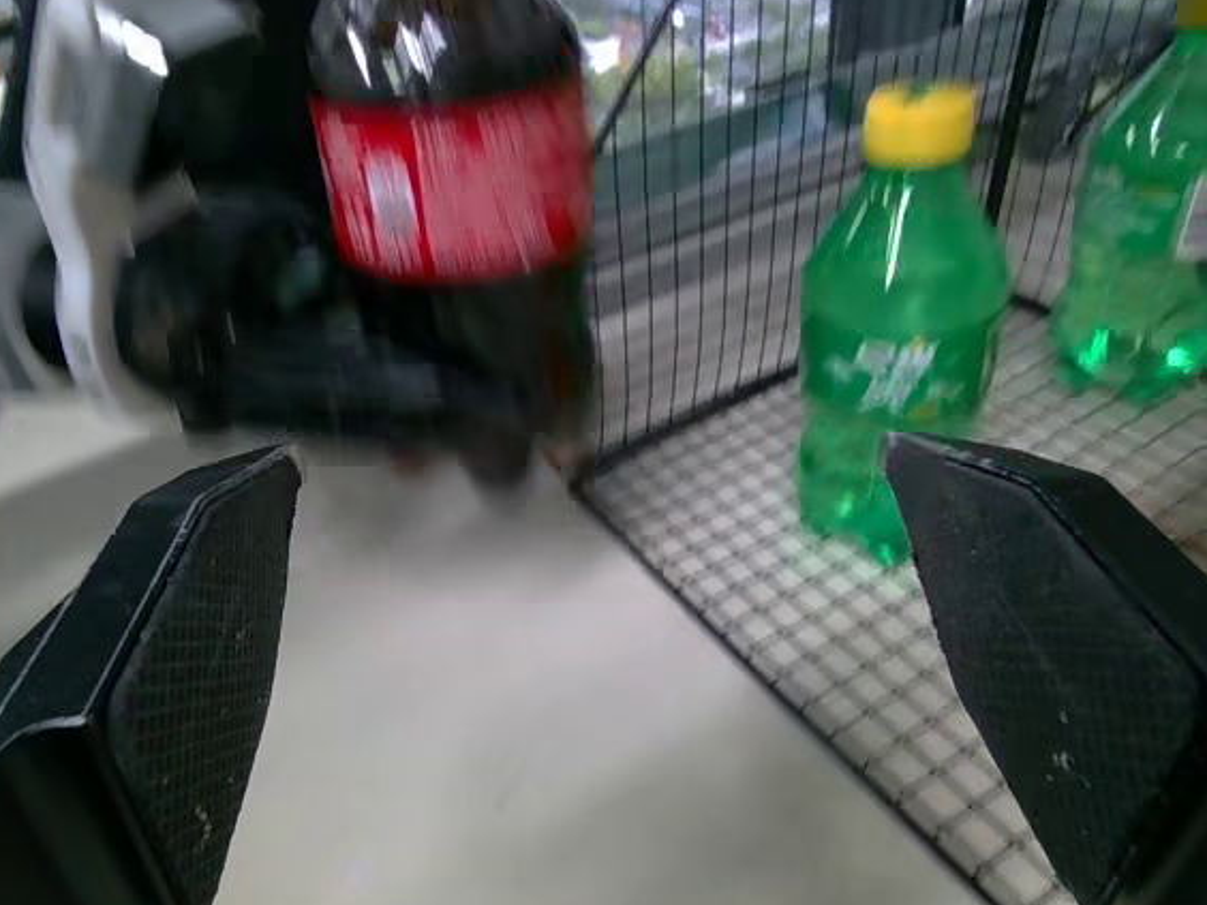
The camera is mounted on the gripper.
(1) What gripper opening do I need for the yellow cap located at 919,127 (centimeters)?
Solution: Just about 3.1 cm.
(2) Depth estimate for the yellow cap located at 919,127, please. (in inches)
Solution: Roughly 9.1 in from the viewpoint.
